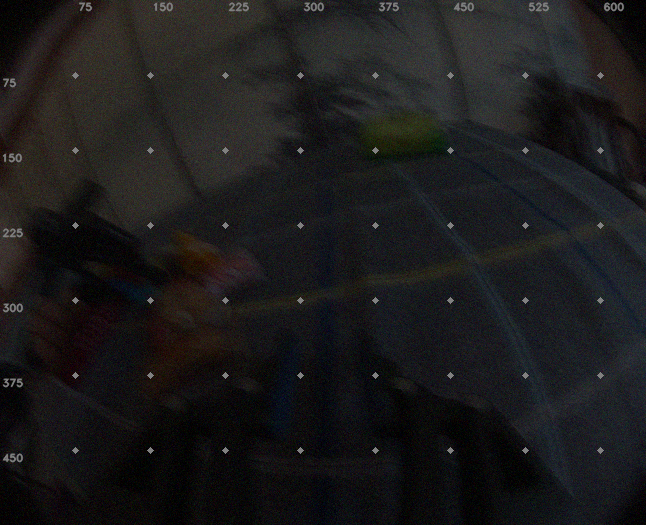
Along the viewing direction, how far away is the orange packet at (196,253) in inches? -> 8.0
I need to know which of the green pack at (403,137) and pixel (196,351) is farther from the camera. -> green pack at (403,137)
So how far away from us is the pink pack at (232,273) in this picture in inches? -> 7.5
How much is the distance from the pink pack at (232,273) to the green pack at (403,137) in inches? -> 12.3
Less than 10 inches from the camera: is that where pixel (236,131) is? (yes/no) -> No
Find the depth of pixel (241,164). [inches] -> 28.9
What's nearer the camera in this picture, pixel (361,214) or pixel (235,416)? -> pixel (235,416)
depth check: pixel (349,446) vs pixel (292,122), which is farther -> pixel (292,122)
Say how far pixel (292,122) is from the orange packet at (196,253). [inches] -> 24.4
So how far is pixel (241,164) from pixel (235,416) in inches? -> 32.3
